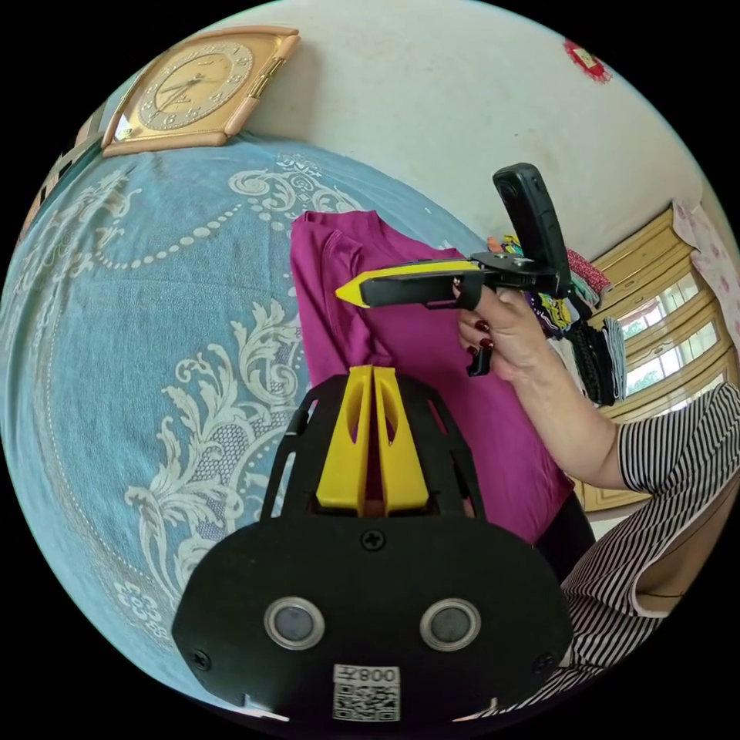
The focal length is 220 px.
Tell me the distance between the camera and the point at column 316, row 245. [millimeters] Tell me briefly.
262 millimeters or so.
At what distance from the camera does the point at column 330, row 446 appear (millimeters)? Tell me briefly.
Around 78 millimeters.
Give the 3D distance separating the point at column 250, row 286 and the point at column 316, row 245. [millimeters] Tell me briefly.
About 110 millimeters, straight-line.
Give me the range from the camera to the point at column 442, row 321. [millimeters] Tell me briefly.
Its depth is about 387 millimeters.
Does the point at column 340, row 282 sit beyond the 400 millimeters mark from the camera?
No.
What's the depth of the point at column 497, row 433 in this frame (millimeters)? Tell me briefly.
I'd estimate 371 millimeters.
